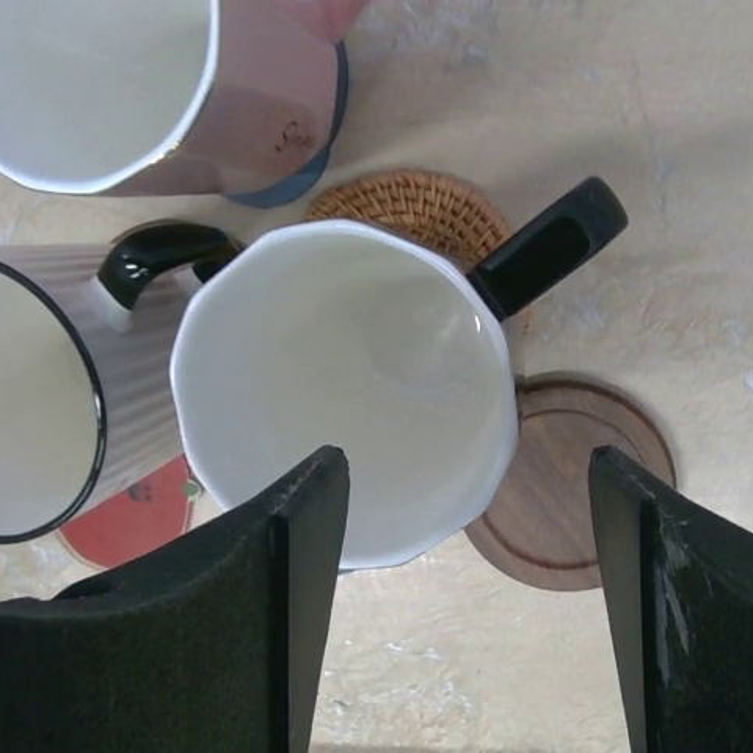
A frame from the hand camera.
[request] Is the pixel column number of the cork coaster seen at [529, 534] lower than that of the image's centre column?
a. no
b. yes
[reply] a
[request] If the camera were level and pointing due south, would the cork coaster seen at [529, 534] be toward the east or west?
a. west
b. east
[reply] a
